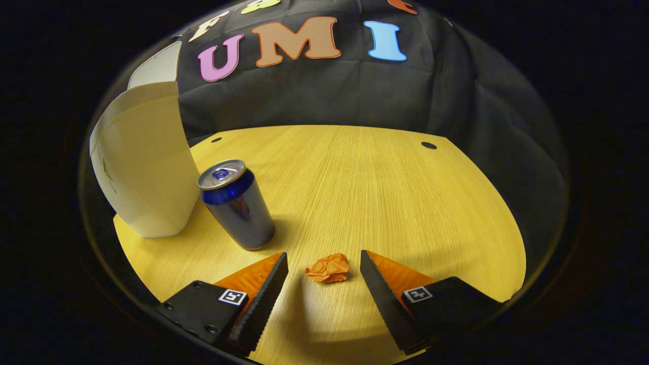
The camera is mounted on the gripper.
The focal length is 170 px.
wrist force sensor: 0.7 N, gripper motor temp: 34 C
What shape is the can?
It's a cylinder.
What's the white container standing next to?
The drinks can
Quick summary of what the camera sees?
A gripper's two jaws are open over a wooden table with a crumpled orange piece, a silver and blue can and a white container, with colorful letters on a dark cloth behind.
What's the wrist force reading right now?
0.7 N
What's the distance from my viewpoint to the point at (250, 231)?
About 16.2 cm from the camera.
